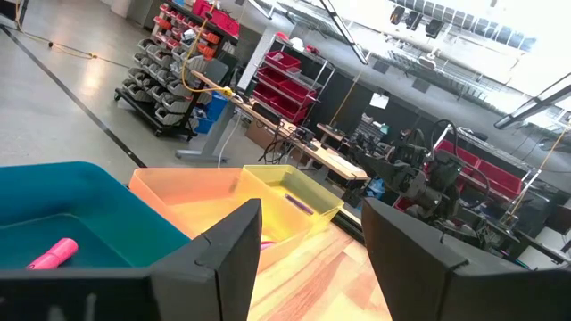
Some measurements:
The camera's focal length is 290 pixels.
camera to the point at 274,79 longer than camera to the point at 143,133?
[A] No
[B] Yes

B

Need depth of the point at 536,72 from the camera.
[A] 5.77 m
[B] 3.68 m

B

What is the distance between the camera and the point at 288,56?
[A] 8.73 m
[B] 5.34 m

B

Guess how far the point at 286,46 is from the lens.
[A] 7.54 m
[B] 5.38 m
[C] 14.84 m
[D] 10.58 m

B

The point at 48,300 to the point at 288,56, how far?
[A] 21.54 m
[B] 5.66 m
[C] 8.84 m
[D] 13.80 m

B

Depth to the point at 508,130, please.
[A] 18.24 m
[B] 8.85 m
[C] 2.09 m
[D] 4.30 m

D

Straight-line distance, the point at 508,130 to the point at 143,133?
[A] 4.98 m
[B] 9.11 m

A

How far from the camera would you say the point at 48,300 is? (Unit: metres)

0.04 m.

